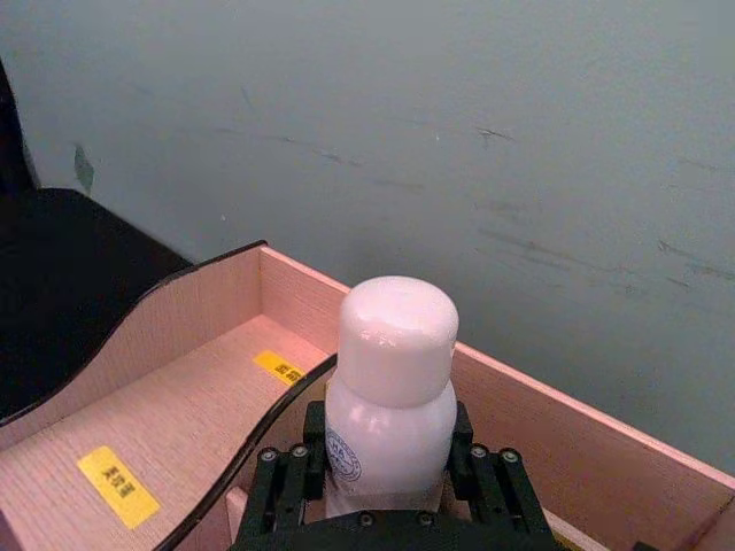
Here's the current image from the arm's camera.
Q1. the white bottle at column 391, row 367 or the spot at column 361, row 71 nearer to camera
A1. white bottle at column 391, row 367

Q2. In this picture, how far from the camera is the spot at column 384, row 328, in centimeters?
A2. 11.6

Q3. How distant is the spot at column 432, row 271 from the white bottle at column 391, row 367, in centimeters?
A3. 21.6

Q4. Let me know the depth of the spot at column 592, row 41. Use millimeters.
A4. 215

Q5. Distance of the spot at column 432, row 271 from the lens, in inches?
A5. 12.9

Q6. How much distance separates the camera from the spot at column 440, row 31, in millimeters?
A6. 259

